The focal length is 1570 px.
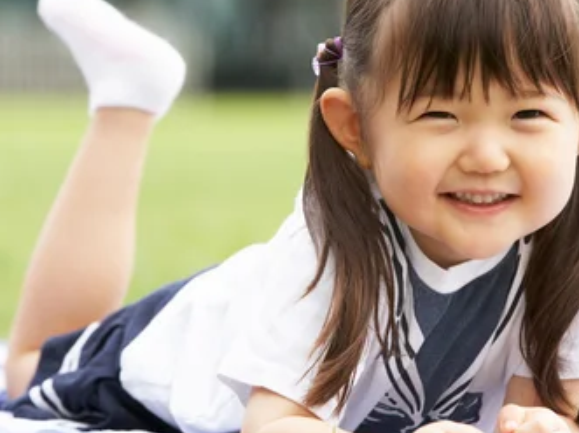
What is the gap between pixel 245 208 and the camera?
825 centimetres

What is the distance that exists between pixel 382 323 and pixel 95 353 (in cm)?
77

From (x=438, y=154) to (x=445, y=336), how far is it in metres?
0.39

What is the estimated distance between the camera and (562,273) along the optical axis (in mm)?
2565

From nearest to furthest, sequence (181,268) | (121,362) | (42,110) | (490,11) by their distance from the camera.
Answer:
(490,11), (121,362), (181,268), (42,110)

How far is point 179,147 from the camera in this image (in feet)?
45.7

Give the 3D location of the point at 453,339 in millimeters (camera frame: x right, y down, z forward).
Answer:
(270, 203, 2582)

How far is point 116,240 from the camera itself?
3.31 metres

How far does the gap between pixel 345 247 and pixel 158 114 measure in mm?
1092

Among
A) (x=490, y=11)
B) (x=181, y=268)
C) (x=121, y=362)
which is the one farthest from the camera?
(x=181, y=268)

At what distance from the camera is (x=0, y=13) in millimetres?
27560

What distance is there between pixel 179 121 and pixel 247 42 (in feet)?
30.0

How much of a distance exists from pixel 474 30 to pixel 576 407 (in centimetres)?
71

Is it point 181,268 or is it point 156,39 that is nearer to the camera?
point 156,39

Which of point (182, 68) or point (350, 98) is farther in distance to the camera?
point (182, 68)

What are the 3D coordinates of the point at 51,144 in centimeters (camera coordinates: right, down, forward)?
(-205, -63, 1354)

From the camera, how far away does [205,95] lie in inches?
1042

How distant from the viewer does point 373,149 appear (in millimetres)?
2420

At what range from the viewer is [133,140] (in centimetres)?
338

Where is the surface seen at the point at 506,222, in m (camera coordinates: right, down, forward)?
(0.33, 0.01, 2.38)

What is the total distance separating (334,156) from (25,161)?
9300 millimetres

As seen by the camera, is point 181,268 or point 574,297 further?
point 181,268

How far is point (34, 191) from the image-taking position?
9409 millimetres
